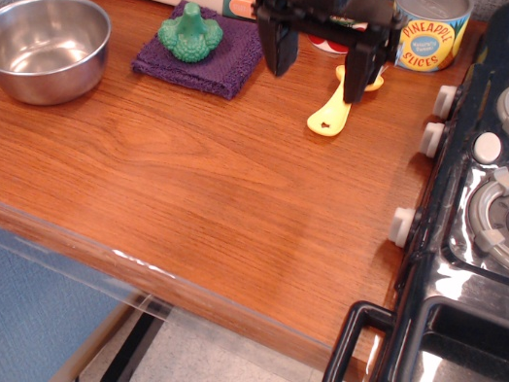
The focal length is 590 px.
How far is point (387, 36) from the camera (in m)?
0.35
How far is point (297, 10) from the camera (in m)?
0.38
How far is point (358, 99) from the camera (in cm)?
37.1
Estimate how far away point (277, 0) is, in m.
0.37
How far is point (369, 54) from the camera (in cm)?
33.9
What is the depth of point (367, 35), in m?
0.34
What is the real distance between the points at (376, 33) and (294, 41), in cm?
7.3
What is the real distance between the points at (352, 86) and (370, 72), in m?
0.02
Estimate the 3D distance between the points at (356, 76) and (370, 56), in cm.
1.9
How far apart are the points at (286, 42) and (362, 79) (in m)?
0.06
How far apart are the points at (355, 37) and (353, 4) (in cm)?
2.0
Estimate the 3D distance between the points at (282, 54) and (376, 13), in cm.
7.7
